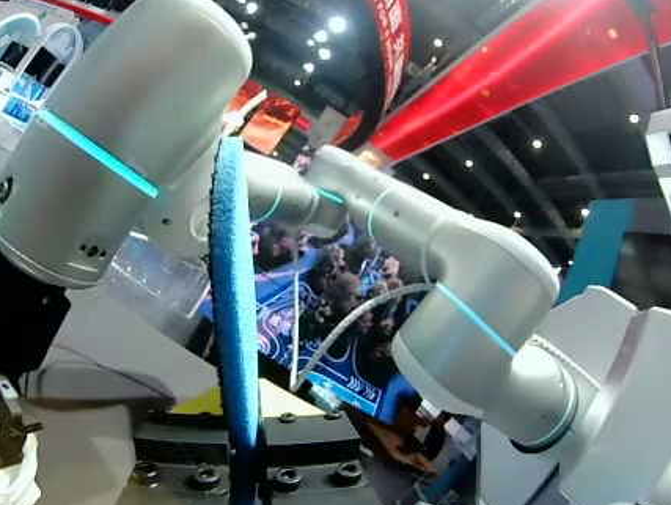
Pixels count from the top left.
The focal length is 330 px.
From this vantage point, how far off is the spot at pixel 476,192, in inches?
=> 291.2 inches.
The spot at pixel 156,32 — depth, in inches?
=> Roughly 5.0 inches from the viewpoint.
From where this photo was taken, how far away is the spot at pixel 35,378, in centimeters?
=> Approximately 34.3 centimeters.
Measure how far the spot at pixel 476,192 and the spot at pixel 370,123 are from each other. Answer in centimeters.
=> Approximately 327.4 centimeters.
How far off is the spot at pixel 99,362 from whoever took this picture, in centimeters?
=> Maybe 52.3 centimeters.
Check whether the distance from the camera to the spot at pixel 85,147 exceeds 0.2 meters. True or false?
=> false
